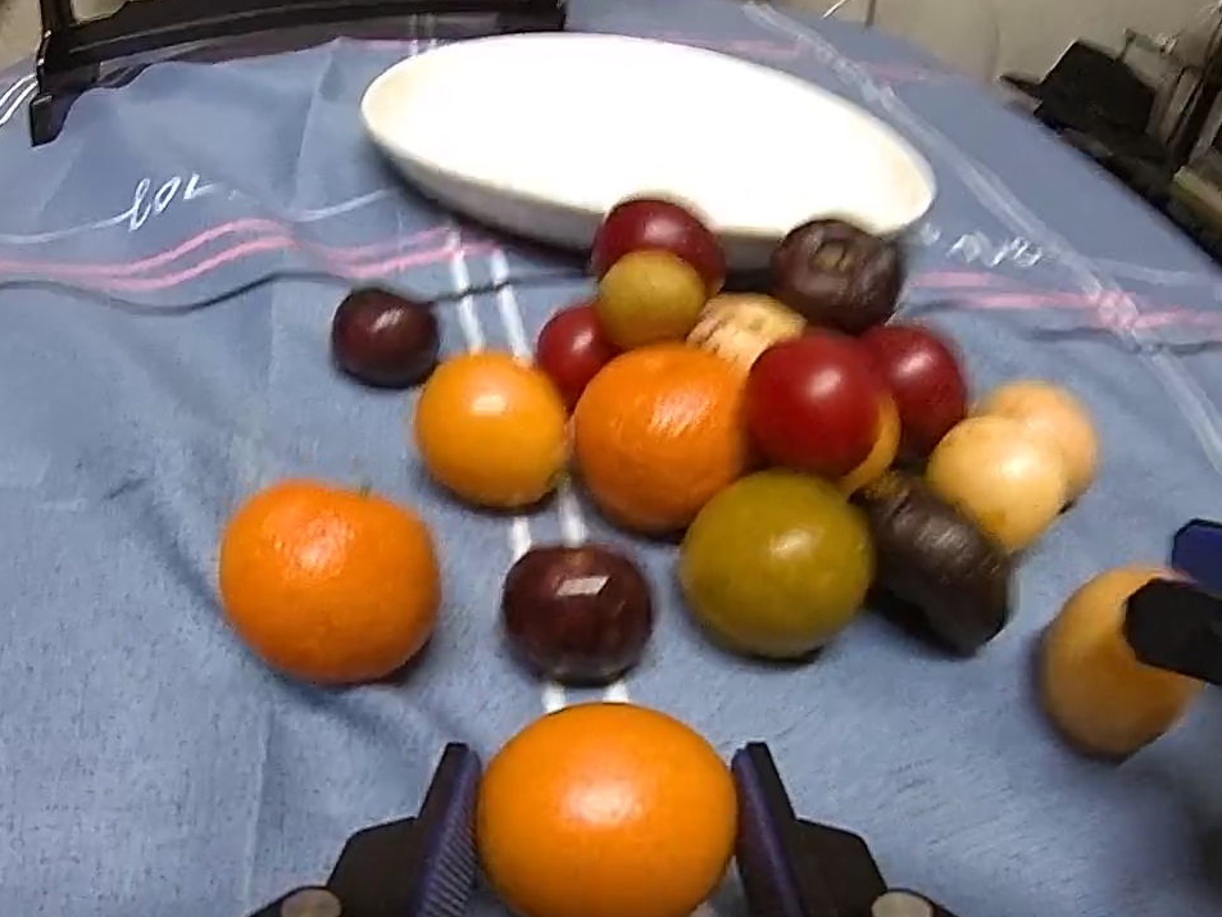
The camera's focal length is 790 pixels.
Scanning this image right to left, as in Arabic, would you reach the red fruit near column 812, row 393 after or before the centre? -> before
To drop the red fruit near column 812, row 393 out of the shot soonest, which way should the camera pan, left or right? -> left
